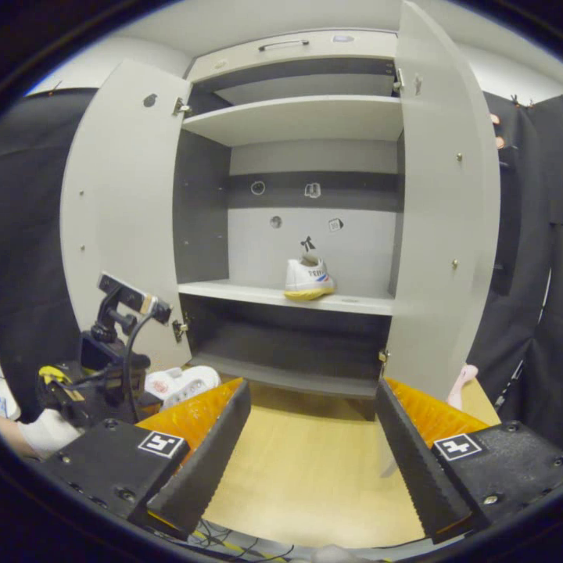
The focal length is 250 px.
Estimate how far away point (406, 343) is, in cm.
33.1
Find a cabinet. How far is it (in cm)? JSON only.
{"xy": [295, 116], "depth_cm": 43.5}
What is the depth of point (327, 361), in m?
0.563
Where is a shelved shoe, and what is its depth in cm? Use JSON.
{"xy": [309, 280], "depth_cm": 44.2}
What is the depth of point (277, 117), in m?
0.435
